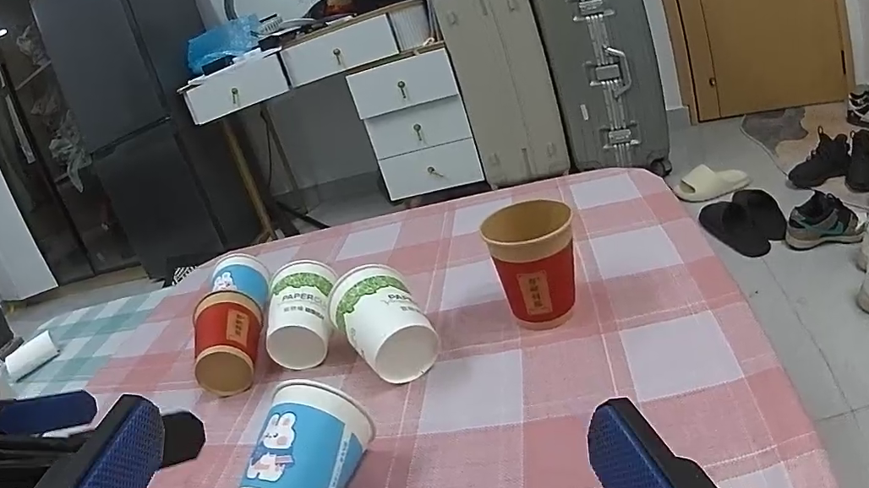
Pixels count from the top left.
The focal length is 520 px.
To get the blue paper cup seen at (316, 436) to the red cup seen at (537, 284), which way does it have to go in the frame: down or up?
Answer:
up
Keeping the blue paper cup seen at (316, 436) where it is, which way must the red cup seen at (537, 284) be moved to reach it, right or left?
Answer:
left
